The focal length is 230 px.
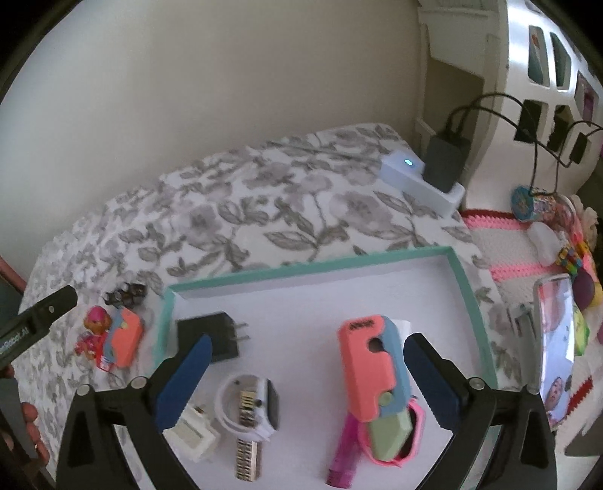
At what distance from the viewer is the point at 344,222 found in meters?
0.264

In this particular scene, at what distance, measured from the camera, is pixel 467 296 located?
17.3 centimetres

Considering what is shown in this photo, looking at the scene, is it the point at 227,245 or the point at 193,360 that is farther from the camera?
the point at 227,245

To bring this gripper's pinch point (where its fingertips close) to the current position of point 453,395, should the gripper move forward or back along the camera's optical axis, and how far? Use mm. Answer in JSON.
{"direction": "back", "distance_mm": 70}

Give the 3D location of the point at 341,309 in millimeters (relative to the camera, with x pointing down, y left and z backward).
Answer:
(40, -33, -208)

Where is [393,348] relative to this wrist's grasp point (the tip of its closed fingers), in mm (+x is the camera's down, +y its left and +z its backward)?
(18, -57, -10)

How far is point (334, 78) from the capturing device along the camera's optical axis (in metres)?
0.343

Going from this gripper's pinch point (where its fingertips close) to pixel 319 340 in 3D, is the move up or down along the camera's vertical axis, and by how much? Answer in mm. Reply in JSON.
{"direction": "down", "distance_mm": 28}

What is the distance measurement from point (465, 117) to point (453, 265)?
0.155m

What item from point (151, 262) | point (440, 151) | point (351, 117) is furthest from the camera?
point (351, 117)

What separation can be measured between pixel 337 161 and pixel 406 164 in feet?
0.357

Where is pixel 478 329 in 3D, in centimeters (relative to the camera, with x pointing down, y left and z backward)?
(5.6, -15.0, -15.5)

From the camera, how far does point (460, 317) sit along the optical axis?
0.594ft

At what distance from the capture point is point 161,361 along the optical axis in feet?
0.587

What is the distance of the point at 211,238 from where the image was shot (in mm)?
283

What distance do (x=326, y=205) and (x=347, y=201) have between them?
1.08 inches

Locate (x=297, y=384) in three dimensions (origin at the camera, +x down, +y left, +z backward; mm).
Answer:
(99, 6, -176)

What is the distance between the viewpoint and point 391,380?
12.7cm

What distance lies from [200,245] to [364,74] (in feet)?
1.446

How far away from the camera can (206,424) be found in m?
0.145

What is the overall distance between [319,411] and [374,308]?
103mm

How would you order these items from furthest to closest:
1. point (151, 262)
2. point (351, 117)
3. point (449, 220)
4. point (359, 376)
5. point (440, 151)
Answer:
point (351, 117) > point (151, 262) > point (449, 220) > point (440, 151) > point (359, 376)

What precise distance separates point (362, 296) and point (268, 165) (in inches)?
10.34

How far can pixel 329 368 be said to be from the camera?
0.181 meters

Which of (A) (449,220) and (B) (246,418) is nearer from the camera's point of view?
(B) (246,418)

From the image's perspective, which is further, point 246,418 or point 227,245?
point 227,245

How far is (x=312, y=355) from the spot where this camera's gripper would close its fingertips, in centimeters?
7.2
